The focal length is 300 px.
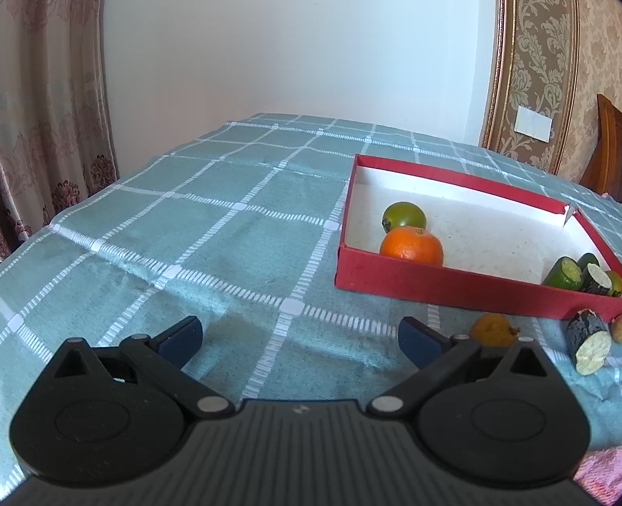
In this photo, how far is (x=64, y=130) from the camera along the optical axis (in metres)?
0.595

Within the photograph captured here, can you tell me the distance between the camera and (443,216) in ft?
0.940

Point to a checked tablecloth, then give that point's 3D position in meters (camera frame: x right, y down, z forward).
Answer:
(213, 233), at (-0.081, -0.016, 0.239)

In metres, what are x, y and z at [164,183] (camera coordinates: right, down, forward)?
(-0.175, -0.083, 0.320)

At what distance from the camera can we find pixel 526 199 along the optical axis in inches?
11.95

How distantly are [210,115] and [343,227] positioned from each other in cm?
80.6

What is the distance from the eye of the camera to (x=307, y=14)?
25.33 inches

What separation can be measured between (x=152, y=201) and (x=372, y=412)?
301 millimetres

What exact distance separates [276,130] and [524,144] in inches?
32.61

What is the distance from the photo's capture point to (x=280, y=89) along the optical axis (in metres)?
0.774

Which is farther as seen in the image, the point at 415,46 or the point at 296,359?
the point at 415,46

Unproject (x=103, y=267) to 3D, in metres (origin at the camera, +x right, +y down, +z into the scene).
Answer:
(-0.163, 0.013, 0.192)

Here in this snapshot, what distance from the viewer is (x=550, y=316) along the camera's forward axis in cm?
17.2

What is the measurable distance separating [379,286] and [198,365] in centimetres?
11.9

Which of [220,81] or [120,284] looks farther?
[220,81]

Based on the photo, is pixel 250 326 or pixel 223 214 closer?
pixel 250 326

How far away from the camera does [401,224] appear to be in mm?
222

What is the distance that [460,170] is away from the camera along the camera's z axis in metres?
0.441
